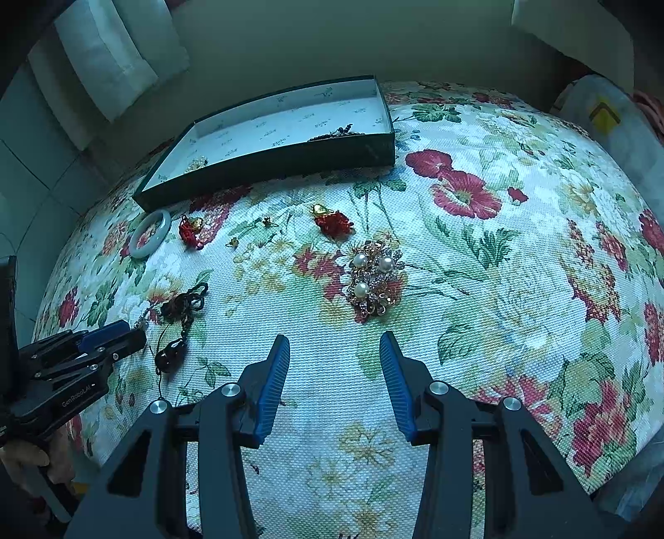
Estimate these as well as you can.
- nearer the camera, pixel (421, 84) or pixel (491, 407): pixel (491, 407)
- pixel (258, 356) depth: 6.0 in
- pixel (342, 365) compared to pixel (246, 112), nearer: pixel (342, 365)
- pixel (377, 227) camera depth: 7.3 in
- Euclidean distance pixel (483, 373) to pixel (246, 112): 18.5 in
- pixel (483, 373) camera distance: 4.7 in
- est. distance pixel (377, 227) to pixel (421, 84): 16.5 in
